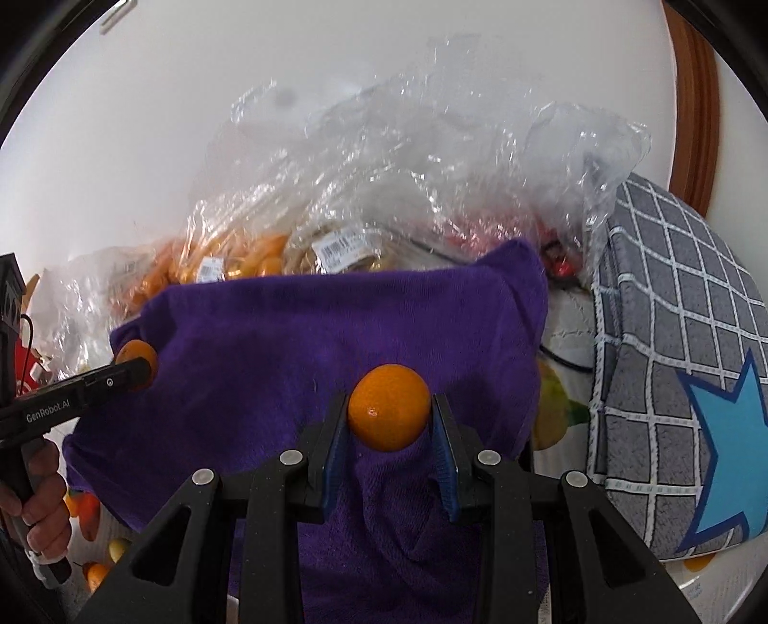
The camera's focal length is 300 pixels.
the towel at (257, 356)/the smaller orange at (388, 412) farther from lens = The towel.
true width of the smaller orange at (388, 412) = 3.4 cm.
